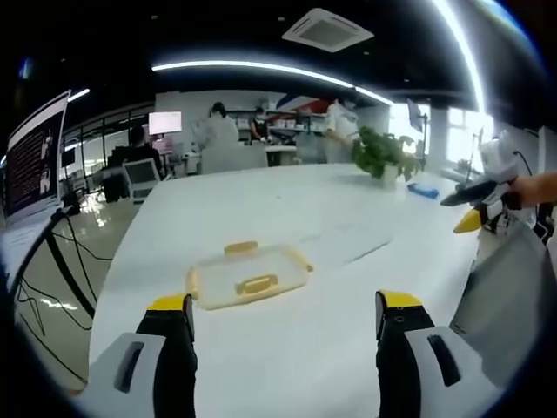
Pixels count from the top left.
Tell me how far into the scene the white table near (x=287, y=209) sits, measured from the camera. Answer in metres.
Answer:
0.55 m
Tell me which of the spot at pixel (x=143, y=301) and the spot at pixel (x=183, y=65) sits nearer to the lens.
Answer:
the spot at pixel (x=143, y=301)
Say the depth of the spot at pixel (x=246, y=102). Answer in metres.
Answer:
4.46 m
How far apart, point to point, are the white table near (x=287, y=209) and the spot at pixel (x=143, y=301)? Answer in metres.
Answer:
0.44 m
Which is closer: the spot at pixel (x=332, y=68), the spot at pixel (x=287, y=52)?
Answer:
the spot at pixel (x=287, y=52)
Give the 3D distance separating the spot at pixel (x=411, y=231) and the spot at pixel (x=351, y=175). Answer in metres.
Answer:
0.69 m
